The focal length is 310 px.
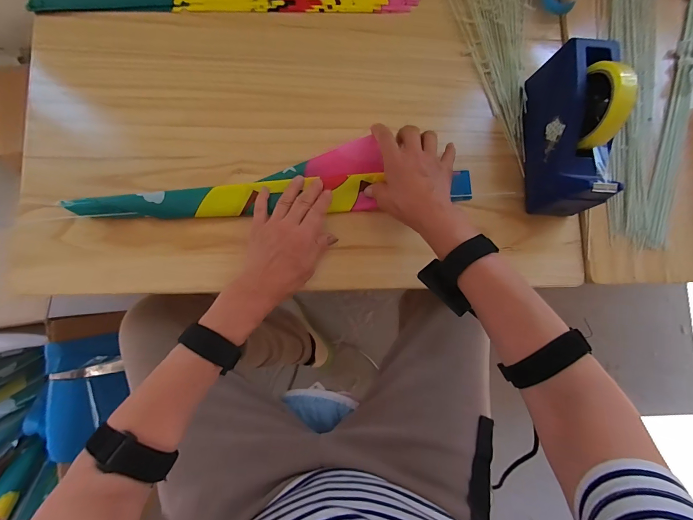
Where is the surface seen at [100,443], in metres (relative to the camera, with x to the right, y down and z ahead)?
(-0.198, 0.147, 0.252)

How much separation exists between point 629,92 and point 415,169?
239mm

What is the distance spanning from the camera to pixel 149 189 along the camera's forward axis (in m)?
0.423

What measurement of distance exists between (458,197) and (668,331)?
3.702 ft

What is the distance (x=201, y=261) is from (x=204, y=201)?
80mm

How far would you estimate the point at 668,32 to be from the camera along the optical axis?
0.499 m

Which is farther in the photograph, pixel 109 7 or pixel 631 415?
pixel 109 7

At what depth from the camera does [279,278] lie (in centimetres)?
35.4

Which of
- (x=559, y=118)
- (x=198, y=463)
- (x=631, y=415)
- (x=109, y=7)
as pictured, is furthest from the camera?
(x=109, y=7)

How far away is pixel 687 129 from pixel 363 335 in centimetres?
78.6

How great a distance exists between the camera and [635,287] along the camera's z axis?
3.651 feet

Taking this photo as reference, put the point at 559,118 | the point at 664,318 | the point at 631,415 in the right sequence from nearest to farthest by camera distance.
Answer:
the point at 631,415 → the point at 559,118 → the point at 664,318

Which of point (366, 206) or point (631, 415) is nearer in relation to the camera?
point (631, 415)

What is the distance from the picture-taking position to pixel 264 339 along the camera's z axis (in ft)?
2.081

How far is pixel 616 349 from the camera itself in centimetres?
116.8

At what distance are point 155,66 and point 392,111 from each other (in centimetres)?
33.5

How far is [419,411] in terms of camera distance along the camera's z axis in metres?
0.422

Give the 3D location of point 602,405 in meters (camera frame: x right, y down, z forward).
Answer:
(0.190, 0.108, 0.232)

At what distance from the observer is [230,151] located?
0.445 m

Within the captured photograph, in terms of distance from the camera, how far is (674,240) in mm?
461

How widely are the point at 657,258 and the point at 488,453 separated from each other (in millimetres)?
375

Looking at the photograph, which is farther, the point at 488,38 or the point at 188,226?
the point at 488,38

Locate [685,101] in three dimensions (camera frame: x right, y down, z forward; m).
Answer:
(0.529, -0.247, 0.489)
